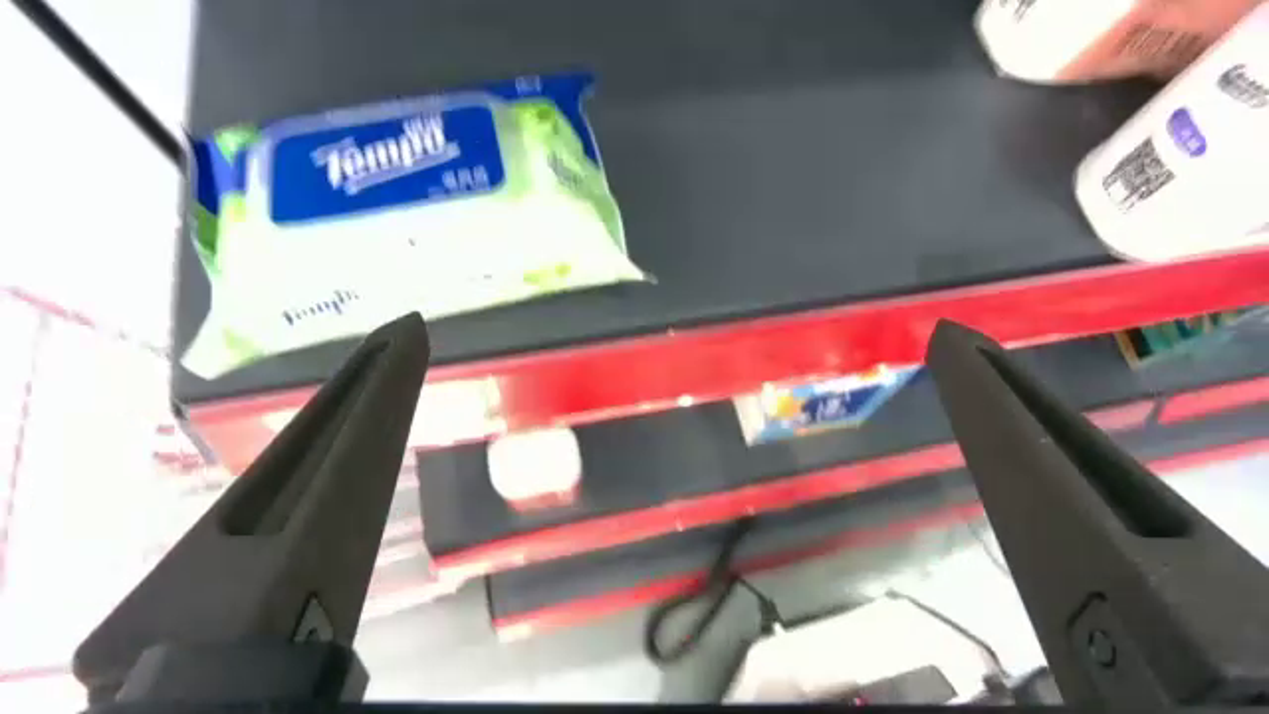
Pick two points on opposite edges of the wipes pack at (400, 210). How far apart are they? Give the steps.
True span ≈ 18.4 cm
Endpoints: (199, 256), (599, 165)
Span in the image = √((599 − 199)² + (256 − 165)²) = 410 px
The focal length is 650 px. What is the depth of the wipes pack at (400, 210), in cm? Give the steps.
Distance = focal length × true span / span in the image = 650 × 18.4 / 410 = 29.2 cm
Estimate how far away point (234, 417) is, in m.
0.297
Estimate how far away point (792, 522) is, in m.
1.131
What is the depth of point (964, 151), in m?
0.369
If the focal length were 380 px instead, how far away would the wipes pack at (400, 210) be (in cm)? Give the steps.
Distance = focal length × true span / span in the image = 380 × 18.4 / 410 = 17.1 cm
